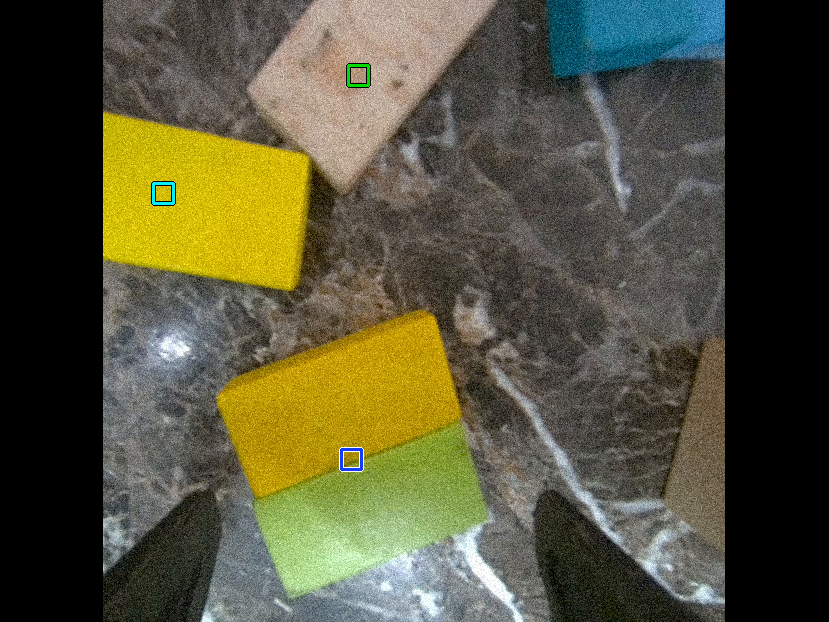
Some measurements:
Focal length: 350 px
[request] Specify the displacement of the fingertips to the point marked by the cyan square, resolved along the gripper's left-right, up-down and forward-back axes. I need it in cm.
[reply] 4.7cm left / 7.5cm up / 1.9cm forward.
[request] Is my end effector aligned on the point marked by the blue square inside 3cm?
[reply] Yes.
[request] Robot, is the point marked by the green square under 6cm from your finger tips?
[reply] No.
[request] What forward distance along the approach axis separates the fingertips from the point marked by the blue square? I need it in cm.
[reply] 0.5cm.
